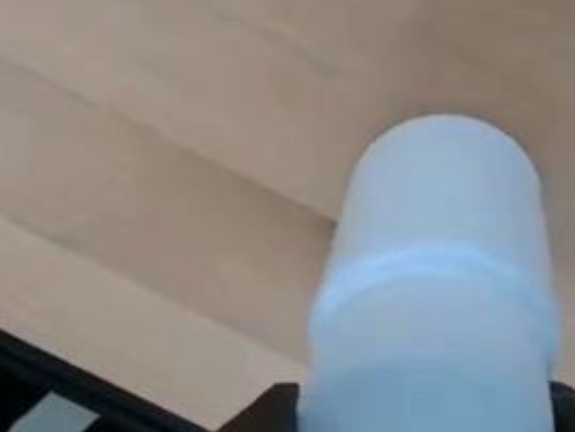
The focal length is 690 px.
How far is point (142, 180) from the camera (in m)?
0.167
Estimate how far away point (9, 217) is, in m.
0.185
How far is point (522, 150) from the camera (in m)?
0.137
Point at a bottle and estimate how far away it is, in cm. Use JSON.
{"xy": [428, 324], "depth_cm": 9.3}
